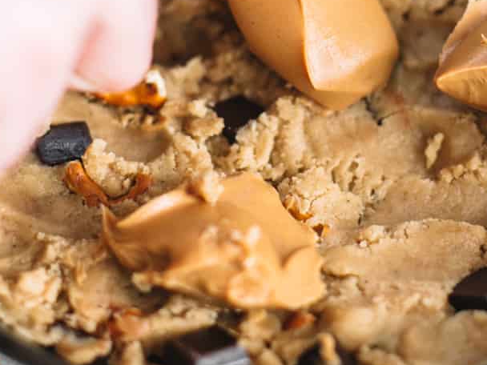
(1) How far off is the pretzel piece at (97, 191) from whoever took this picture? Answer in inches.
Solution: 19.0
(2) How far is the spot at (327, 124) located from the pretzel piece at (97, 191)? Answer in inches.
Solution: 2.7
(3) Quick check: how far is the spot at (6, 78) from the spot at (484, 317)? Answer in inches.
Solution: 5.6
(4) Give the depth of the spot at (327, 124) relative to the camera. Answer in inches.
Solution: 20.0
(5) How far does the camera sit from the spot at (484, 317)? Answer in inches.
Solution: 18.0
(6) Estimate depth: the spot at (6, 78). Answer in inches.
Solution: 15.8
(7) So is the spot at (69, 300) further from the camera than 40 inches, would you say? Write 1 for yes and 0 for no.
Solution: 0
